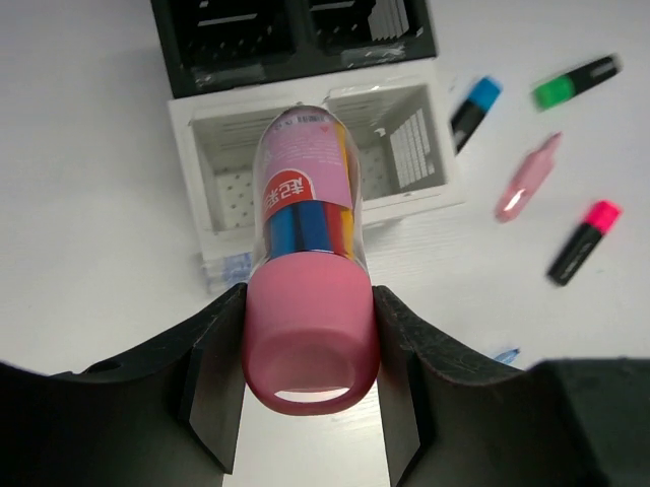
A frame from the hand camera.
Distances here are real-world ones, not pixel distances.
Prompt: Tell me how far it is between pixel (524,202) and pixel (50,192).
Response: 471 millimetres

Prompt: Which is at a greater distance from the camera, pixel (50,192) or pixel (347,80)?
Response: Pixel (50,192)

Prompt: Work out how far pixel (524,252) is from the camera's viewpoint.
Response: 436 millimetres

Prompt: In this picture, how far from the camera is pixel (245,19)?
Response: 367 millimetres

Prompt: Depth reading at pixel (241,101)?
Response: 260 millimetres

